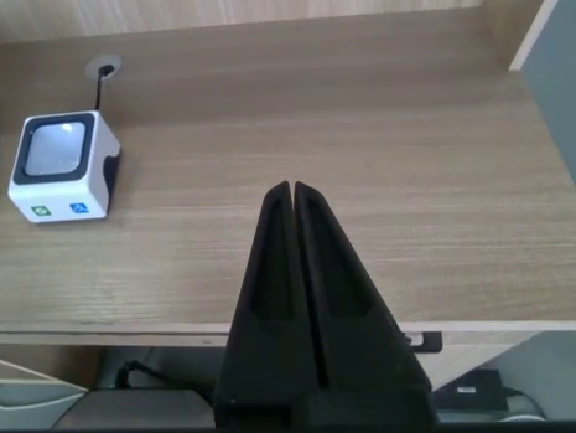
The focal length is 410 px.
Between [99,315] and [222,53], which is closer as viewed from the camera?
[99,315]

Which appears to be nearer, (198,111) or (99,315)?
(99,315)

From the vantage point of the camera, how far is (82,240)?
431 mm

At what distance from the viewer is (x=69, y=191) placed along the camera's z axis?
40.8 cm

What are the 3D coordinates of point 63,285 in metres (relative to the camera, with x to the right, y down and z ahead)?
(-0.234, 0.073, 0.404)

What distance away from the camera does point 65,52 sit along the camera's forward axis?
1.983 feet

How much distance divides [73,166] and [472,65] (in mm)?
517

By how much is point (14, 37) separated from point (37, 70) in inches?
3.73

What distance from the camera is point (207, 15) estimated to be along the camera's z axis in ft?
1.98

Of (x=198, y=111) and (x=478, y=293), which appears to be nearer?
(x=478, y=293)

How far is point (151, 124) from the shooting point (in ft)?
1.70

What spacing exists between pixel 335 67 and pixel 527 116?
0.808 ft

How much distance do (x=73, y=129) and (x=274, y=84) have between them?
0.26m

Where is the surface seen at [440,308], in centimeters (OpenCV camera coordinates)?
(14.6, 8.8, 40.0)

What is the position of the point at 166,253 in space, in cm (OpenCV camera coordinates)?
(-12.9, 4.0, 42.3)

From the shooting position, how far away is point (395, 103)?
0.53 metres

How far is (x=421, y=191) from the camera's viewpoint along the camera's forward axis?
1.513ft

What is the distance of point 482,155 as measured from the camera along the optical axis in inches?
19.10

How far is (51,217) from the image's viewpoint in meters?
0.44

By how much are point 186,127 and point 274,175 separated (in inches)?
5.52

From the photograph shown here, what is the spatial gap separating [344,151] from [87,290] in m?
0.33
